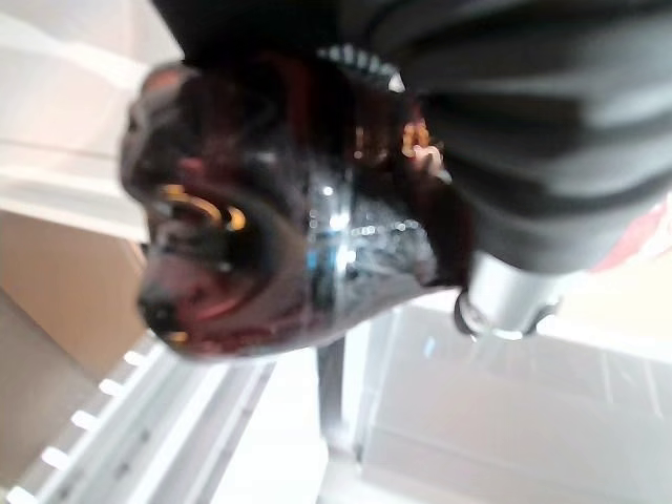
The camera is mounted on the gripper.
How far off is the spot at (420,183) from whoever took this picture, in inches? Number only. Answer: 3.5
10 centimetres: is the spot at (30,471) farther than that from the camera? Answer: yep
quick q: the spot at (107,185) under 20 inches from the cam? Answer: yep
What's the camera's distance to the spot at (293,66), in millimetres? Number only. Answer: 73
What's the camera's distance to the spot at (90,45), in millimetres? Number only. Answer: 207
